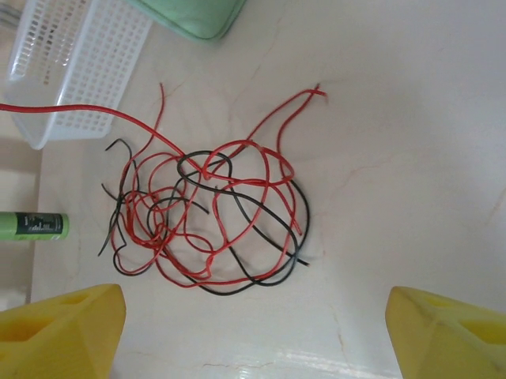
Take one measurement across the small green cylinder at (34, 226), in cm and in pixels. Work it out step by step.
Physical span ≈ 4.5 cm
Opposite edges: (34, 213), (34, 239)
Apparent span = 239 − 213 = 26 px
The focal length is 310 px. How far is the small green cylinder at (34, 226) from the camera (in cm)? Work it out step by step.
Distance = focal length × physical span ÷ apparent span = 310 × 4.5 ÷ 26 = 53.7 cm
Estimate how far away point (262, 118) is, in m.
0.34
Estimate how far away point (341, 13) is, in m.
0.30
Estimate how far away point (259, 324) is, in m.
0.31
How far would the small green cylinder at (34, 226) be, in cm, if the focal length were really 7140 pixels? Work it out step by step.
Distance = focal length × physical span ÷ apparent span = 7140 × 4.5 ÷ 26 = 1235.8 cm
